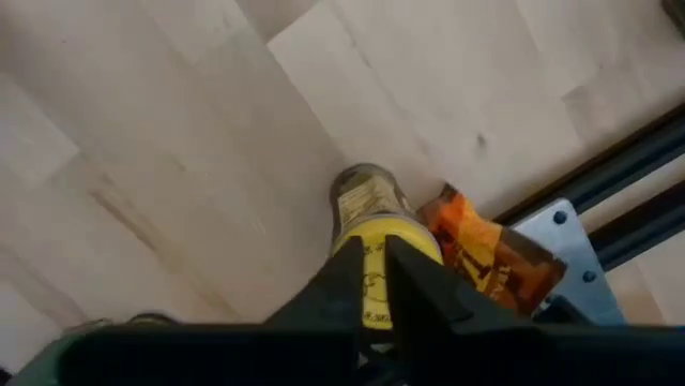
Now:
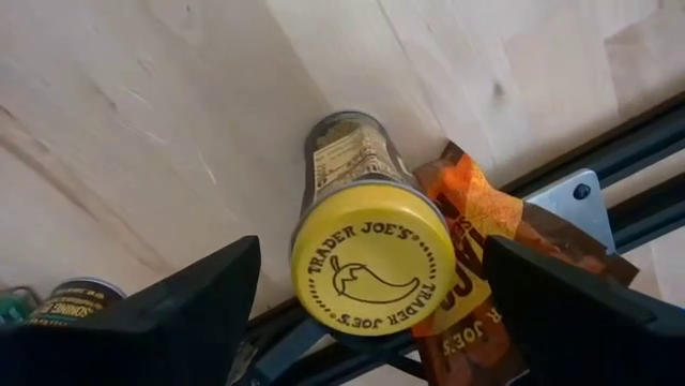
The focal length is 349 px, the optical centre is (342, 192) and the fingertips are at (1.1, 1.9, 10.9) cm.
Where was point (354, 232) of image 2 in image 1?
[370, 251]
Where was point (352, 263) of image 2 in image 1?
[370, 273]
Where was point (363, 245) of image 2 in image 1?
[377, 260]
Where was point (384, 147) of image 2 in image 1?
[392, 191]
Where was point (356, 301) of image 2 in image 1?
[377, 302]
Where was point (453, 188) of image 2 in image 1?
[449, 219]
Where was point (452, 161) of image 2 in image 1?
[449, 198]
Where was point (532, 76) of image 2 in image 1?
[507, 128]
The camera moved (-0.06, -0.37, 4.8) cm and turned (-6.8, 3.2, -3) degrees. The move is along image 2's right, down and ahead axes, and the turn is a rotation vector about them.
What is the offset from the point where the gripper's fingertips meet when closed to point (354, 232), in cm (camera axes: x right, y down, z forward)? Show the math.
Match in image 1: (370, 251)
Lens distortion: small
Without the rotation = (370, 251) rotated by (6.8, -3.2, 3) degrees = (348, 210)
Parallax in y = 210 - 232 = -22 px
Pixels from centre = 210 - 192 = 18 px
Depth = (focal length * move down - pixels from centre * move ahead) / parallax = (349 * (-0.37) - 18 * 4.8) / (-22) = (-129.13 - 86.4) / (-22) = -215.53 / (-22) = 9.8 cm
Right of the camera = (x - centre x) * depth / focal length = (354 - 342) * 9.8 / 349 = 0.3 cm
Down from the camera = (y - centre y) * depth / focal length = (232 - 192) * 9.8 / 349 = 1.1 cm
From the fingertips = (right, down, depth) - fingertips = (0.3, 1.1, 9.8) - (1.1, 1.9, 10.9) = (-0.8, -0.8, -1.1) cm
Is that point where the fingertips would close? maybe
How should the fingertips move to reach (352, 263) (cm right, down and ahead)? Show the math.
Match in image 1: (370, 273)
Lens distortion: small
Without the rotation = (370, 273) rotated by (6.8, -3.2, 3) degrees = (347, 231)
Parallax in y = 231 - 263 = -32 px
Pixels from centre = 231 - 192 = 39 px
Depth = (focal length * move down - pixels from centre * move ahead) / parallax = (349 * (-0.37) - 39 * 4.8) / (-32) = (-129.13 - 187.2) / (-32) = -316.33 / (-32) = 9.9 cm
Right of the camera = (x - centre x) * depth / focal length = (352 - 342) * 9.9 / 349 = 0.3 cm
Down from the camera = (y - centre y) * depth / focal length = (263 - 192) * 9.9 / 349 = 2.0 cm
From the fingertips = (right, down, depth) - fingertips = (0.3, 2.0, 9.9) - (1.1, 1.9, 10.9) = (-0.8, 0.1, -1.0) cm
Is that point where the fingertips would close? yes
